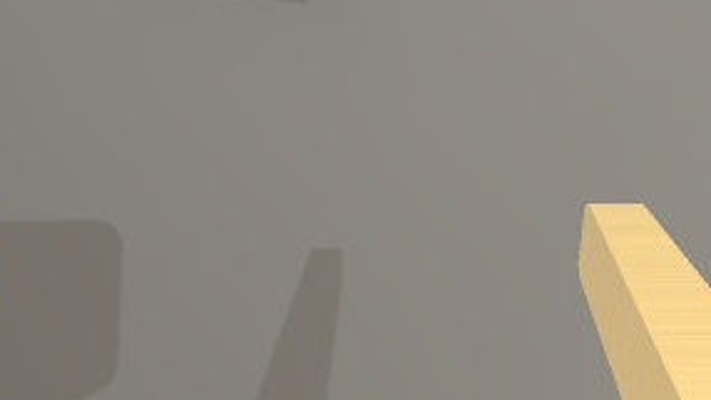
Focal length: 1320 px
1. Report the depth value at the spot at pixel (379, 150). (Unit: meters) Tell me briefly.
0.337m or so.
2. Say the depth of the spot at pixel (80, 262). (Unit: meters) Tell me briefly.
Roughly 0.350m from the viewpoint.
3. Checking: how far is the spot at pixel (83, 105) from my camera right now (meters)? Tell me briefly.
Maybe 0.330m.
